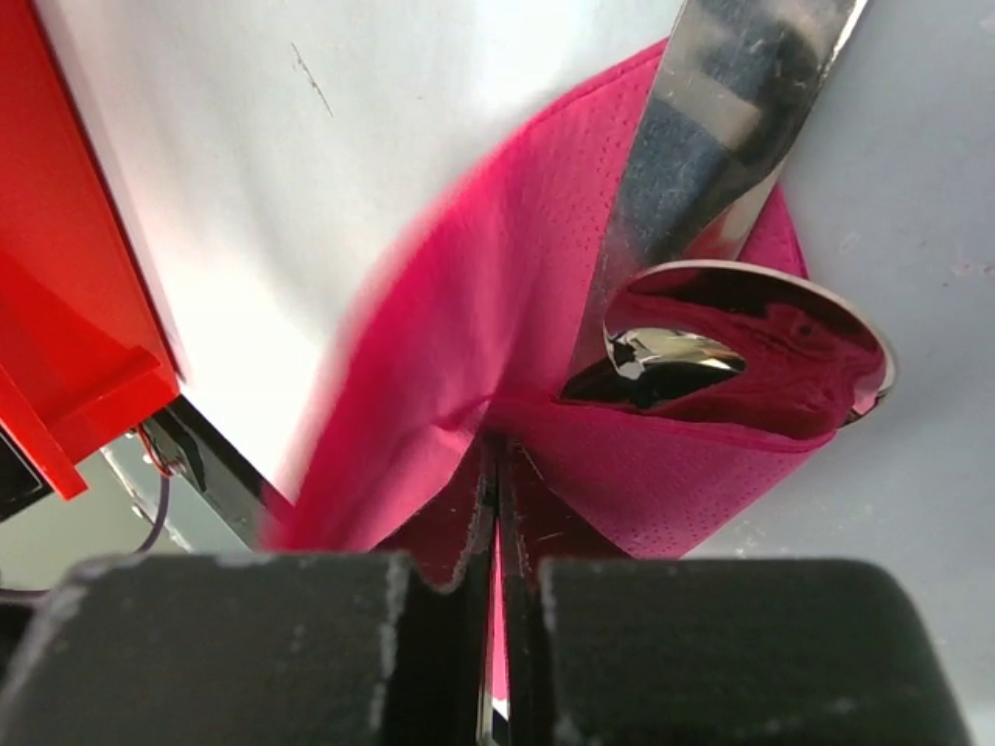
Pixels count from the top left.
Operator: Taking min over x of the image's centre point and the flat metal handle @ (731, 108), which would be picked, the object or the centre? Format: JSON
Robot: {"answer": "the centre"}
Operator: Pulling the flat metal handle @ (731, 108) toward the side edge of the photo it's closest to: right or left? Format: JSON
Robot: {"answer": "right"}
